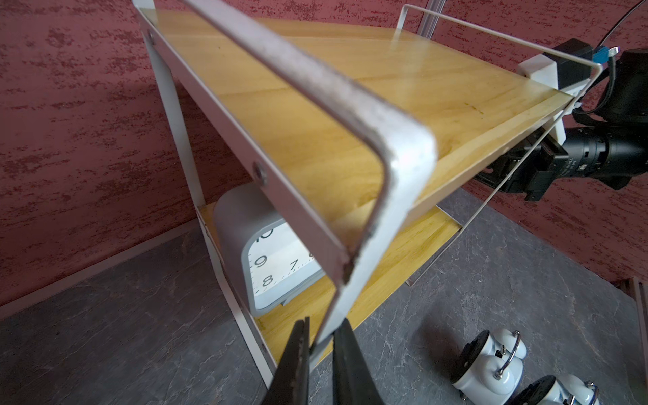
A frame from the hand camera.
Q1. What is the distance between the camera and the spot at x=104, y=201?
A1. 33.2 centimetres

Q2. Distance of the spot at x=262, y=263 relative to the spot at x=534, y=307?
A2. 56.9 centimetres

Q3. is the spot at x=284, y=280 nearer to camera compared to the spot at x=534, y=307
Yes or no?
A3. Yes

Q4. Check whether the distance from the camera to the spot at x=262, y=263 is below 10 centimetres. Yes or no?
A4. No

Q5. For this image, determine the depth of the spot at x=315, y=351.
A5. 8.5 centimetres

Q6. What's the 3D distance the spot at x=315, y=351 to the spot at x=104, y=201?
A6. 40.4 centimetres

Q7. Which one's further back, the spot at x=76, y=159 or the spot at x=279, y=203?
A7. The spot at x=76, y=159

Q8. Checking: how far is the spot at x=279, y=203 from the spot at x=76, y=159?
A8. 36.5 centimetres

